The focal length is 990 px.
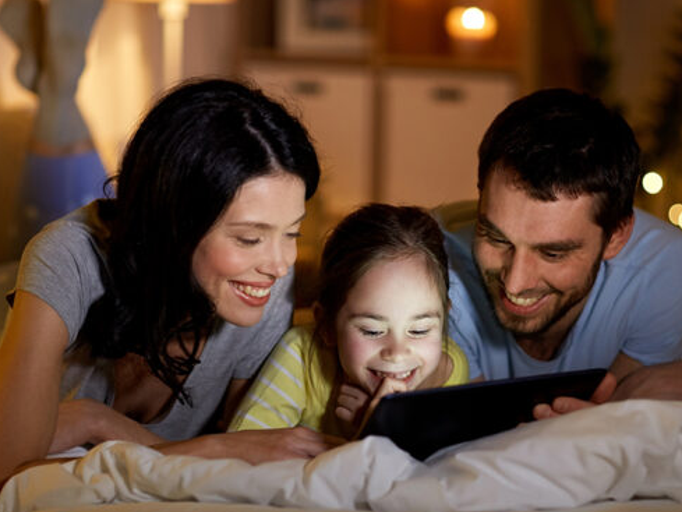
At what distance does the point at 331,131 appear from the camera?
3.97 m

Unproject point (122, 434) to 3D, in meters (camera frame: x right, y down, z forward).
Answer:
(-0.30, 0.24, 1.36)

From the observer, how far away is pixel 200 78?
1408mm

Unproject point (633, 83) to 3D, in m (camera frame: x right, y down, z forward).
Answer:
(1.29, -0.76, 4.32)

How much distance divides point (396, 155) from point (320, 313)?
261cm

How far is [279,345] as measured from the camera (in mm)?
1478

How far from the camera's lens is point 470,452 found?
1.13 m

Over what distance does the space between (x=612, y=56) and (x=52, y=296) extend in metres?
2.98

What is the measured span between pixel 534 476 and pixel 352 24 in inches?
126

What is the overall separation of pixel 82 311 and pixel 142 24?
8.14ft

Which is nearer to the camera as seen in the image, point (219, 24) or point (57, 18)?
point (57, 18)

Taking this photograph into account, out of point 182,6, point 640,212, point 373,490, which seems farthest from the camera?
point 182,6

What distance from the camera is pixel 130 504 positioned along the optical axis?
3.67ft

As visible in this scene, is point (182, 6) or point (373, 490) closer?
point (373, 490)

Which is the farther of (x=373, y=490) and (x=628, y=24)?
(x=628, y=24)

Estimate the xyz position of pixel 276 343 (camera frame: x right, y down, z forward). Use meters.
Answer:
(-0.10, 0.13, 1.51)

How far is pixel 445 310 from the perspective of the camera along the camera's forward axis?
141cm

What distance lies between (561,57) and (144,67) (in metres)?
1.75

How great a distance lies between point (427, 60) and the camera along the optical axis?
3.96m

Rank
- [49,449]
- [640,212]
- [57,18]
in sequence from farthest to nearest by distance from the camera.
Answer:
[57,18] → [640,212] → [49,449]

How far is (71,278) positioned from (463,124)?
9.23 ft

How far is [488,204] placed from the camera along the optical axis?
1396mm

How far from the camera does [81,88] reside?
10.4 feet
